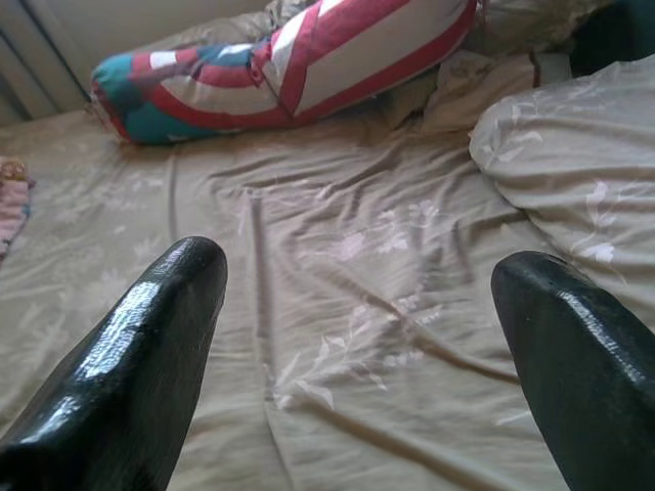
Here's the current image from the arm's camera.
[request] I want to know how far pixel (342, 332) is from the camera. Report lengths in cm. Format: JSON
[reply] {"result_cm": 48.4}
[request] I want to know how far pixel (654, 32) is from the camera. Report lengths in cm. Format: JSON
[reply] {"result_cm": 72.3}
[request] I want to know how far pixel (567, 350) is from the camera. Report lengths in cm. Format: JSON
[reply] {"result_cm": 7.2}
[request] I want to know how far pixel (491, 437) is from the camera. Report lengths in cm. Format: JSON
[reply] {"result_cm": 36.6}
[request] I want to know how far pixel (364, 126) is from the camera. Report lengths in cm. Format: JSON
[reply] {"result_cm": 85.7}
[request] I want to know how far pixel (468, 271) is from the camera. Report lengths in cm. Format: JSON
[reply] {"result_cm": 52.5}
